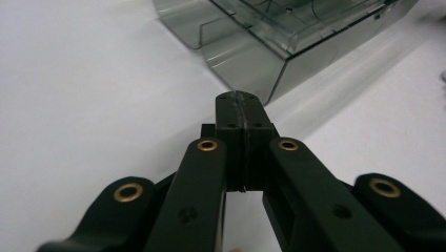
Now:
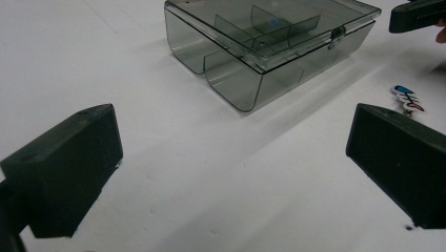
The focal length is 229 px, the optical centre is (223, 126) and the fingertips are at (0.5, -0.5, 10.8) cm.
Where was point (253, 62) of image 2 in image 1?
[265, 34]
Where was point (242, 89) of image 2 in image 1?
[250, 74]
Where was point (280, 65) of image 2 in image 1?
[312, 46]
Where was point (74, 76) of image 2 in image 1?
[21, 46]
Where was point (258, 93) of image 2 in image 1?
[277, 84]
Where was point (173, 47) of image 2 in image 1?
[159, 9]
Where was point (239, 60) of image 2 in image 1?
[247, 31]
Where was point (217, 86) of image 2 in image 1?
[217, 68]
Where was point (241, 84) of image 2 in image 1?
[249, 66]
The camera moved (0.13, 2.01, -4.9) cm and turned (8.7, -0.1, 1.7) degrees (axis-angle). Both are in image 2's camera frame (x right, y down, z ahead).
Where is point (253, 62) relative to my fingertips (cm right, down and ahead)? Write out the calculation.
In image 1: (265, 34)
Lens distortion: small
Without the rotation = (265, 34) rotated by (-8.7, 0.1, -1.7) degrees = (261, 71)
Parallax in y = 71 - 62 = 9 px, too small to triangulate
Estimated depth ≈ 15.6 cm
Right of the camera = (x - centre x) × depth / focal length = (253 - 223) × 15.6 / 229 = 2.0 cm
Down from the camera = (y - centre y) × depth / focal length = (62 - 126) × 15.6 / 229 = -4.4 cm
From the fingertips = (right, down, depth) - fingertips = (2.0, -4.4, 15.6) - (0.5, -0.5, 10.8) = (1.5, -3.9, 4.8) cm
Between the fingers? no
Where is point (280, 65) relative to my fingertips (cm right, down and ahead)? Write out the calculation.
In image 1: (312, 46)
Lens distortion: small
Without the rotation = (312, 46) rotated by (-8.7, 0.1, -1.7) degrees = (307, 81)
Parallax in x = 307 - 280 = 27 px
Pixels from centre = 307 - 223 = 84 px
Depth = (focal length × move right - pixels from centre × move ahead) / parallax = (229 × 0.13 - 84 × (-4.9)) / 27 = (29.77 - (-411.6)) / 27 = 441.37 / 27 = 16.3 cm
Right of the camera = (x - centre x) × depth / focal length = (280 - 223) × 16.3 / 229 = 4.1 cm
Down from the camera = (y - centre y) × depth / focal length = (65 - 126) × 16.3 / 229 = -4.3 cm
From the fingertips = (right, down, depth) - fingertips = (4.1, -4.3, 16.3) - (0.5, -0.5, 10.8) = (3.6, -3.8, 5.5) cm
Between the fingers? no
